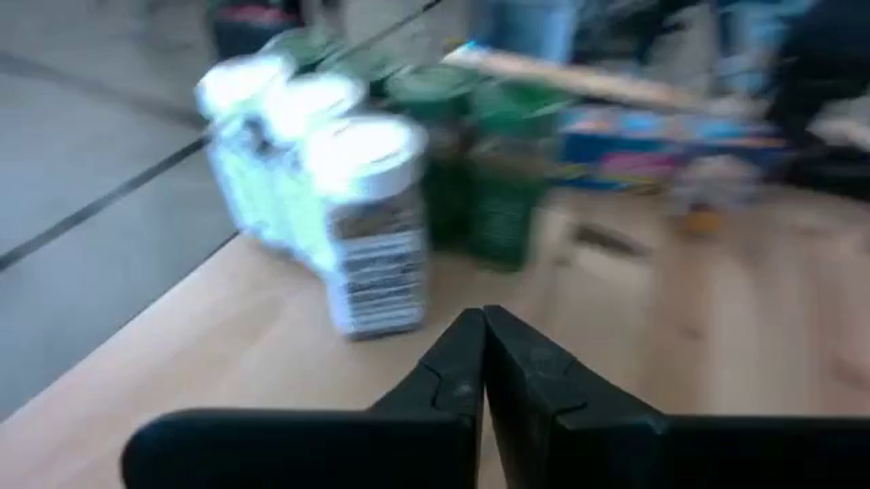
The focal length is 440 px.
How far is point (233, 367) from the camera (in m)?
0.222
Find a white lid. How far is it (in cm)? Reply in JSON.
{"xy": [360, 150], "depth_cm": 17.2}
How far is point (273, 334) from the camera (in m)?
0.236
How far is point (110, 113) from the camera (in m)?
2.227
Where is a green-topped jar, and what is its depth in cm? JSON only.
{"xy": [306, 45], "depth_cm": 24.9}
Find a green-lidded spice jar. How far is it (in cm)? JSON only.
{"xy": [518, 107], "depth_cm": 20.4}
